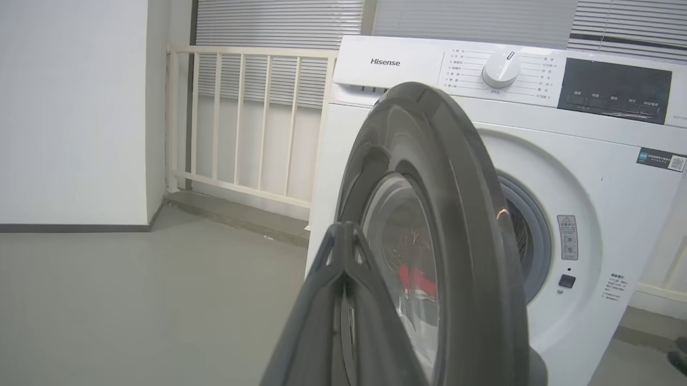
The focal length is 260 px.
Input: Distance of the spot at [607, 313] from the lens?
A. 16.2 inches
B. 29.6 inches
Output: A
Input: I need to know which of the spot at [192, 363] and the spot at [500, 101] is farther from the camera.
A. the spot at [192, 363]
B. the spot at [500, 101]
Output: A
Input: which of the spot at [115, 271] and the spot at [599, 201] does the camera see from farther away
A. the spot at [599, 201]
B. the spot at [115, 271]
Output: B
Input: Is the camera more than 41 inches away from the spot at [388, 77]?
A. No
B. Yes
Output: A
Input: What depth would a depth sensor at the camera report for the spot at [103, 346]?
A. 57.0 inches
B. 26.0 inches
Output: B
Input: How far is the spot at [103, 346] away from the spot at [500, 101]?
A. 23.9 inches
B. 43.2 inches
Output: B
Input: Give the 3D distance separating the spot at [192, 363] and the spot at [599, 201].
A. 76.8 inches
B. 18.5 inches
C. 156.5 inches
D. 37.7 inches
Output: D
